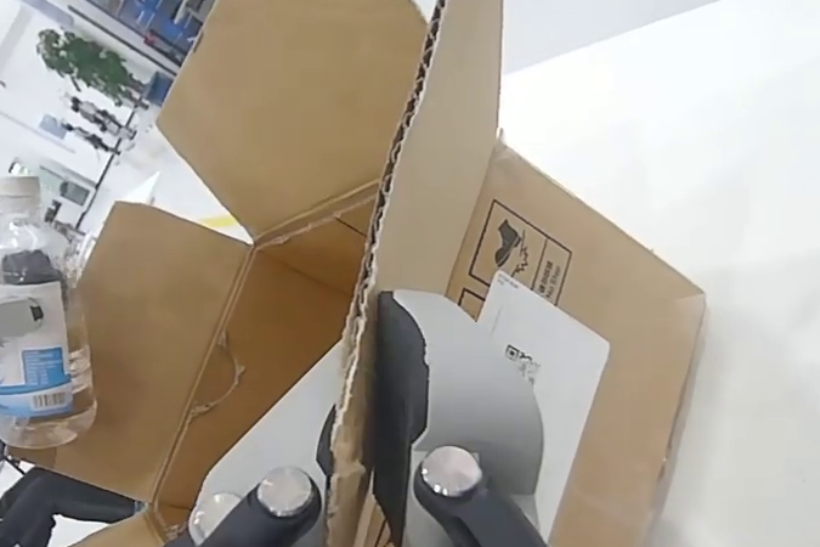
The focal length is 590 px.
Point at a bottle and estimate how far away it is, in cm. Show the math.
Pixel: (38, 376)
Endpoints: (6, 177), (50, 446)
Size in pixels = sqrt((50 - 6)**2 + (446 - 177)**2) = 273 px
Actual size ~ 17.7 cm
Distance from the camera = focal length * actual size / size in pixels = 590 * 17.7 / 273 = 38.3 cm
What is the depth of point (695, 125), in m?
0.37
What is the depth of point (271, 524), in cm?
8.1
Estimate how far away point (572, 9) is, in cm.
168.4
